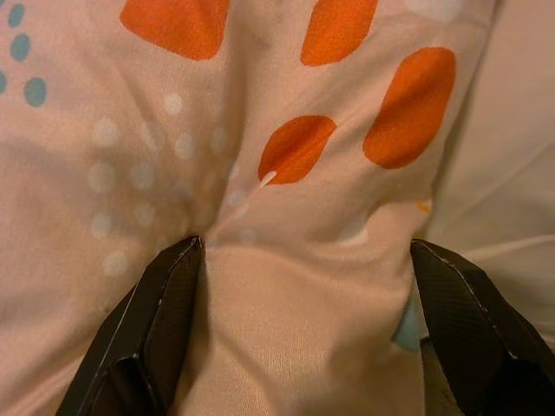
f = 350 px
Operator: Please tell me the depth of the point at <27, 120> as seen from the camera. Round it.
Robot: Approx. 8 centimeters.
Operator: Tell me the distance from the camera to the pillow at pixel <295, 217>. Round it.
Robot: Approx. 10 centimeters.
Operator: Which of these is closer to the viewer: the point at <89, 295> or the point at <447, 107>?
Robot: The point at <89, 295>.
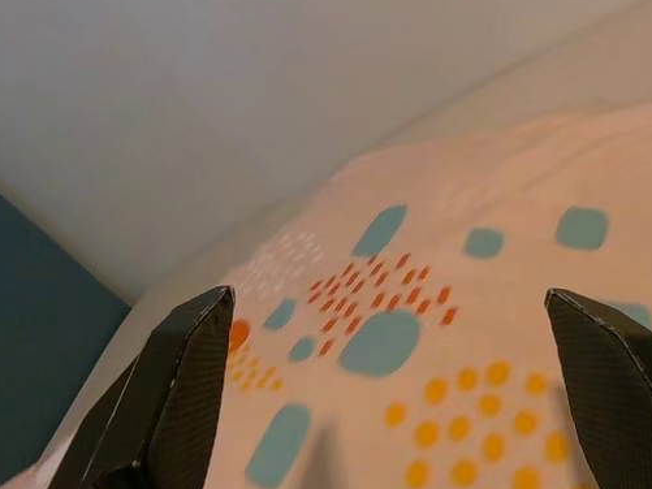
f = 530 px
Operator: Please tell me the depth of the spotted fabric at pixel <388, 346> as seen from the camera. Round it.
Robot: Approx. 21 centimeters.
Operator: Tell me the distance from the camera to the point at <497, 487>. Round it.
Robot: Approx. 15 centimeters.
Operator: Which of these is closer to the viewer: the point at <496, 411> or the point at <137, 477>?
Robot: The point at <137, 477>.
